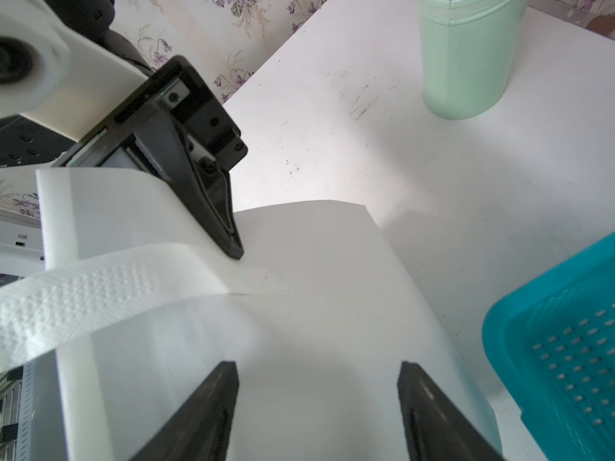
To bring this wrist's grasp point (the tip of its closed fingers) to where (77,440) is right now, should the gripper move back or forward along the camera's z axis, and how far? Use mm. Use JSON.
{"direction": "back", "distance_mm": 20}

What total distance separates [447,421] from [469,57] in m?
0.33

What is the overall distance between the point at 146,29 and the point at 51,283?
61.1 centimetres

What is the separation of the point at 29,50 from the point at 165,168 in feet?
0.19

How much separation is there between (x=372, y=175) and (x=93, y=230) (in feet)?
1.15

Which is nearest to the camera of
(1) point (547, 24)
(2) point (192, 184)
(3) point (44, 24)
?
(3) point (44, 24)

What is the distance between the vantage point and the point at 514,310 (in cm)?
18.8

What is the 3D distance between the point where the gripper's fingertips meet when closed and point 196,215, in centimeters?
9.3

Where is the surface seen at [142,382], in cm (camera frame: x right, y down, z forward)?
(-5.6, 4.8, 9.0)

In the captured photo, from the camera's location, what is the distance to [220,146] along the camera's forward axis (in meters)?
0.18

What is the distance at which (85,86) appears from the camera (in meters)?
0.13

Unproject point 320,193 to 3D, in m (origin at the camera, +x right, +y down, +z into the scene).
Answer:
(0.023, -0.057, 0.422)

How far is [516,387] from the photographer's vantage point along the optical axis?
0.18 meters

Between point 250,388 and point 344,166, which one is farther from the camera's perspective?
point 344,166

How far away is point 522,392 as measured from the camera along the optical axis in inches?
6.91

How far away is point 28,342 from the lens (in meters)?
0.08

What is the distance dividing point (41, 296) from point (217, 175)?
0.11 m

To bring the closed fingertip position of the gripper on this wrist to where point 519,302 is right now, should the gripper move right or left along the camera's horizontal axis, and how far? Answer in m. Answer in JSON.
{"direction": "right", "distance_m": 0.155}

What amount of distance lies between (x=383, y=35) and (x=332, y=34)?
0.366 ft

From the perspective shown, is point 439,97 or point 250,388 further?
point 439,97

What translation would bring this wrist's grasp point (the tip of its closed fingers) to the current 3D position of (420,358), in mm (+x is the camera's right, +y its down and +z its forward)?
(74, 30, 78)

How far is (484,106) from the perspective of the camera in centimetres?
33.5

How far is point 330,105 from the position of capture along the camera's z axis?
0.47 metres

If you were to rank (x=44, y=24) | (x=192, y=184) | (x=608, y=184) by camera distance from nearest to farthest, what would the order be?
(x=44, y=24), (x=192, y=184), (x=608, y=184)

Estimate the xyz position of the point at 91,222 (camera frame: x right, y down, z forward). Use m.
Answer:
(-0.082, -0.003, 0.101)

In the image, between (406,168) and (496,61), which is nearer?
(496,61)

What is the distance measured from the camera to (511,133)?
32.0 cm
